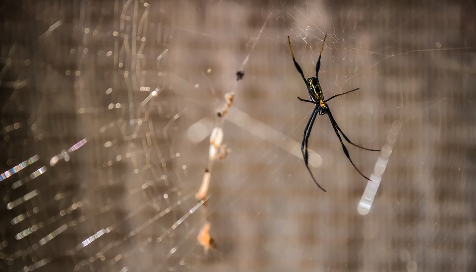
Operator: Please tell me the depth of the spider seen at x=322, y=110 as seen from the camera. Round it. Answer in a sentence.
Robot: The spider seen at x=322, y=110 has a depth from the camera of 8 inches.
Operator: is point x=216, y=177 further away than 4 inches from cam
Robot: yep
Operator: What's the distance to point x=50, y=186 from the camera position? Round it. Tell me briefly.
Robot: Judging by eye, point x=50, y=186 is 10 inches from the camera.
